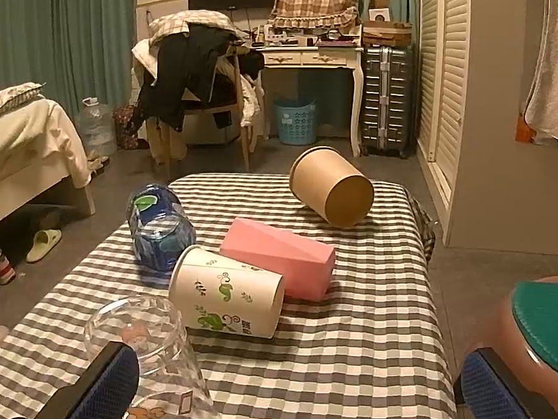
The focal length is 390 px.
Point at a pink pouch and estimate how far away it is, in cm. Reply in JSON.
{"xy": [303, 259], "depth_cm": 34.0}
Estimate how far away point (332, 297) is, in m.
0.364
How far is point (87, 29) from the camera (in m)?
2.865
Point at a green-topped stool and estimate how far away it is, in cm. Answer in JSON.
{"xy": [535, 330], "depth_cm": 37.1}
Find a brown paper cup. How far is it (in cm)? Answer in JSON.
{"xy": [325, 179], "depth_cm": 47.5}
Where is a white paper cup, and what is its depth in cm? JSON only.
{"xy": [220, 293], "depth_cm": 29.1}
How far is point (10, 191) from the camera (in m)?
1.206
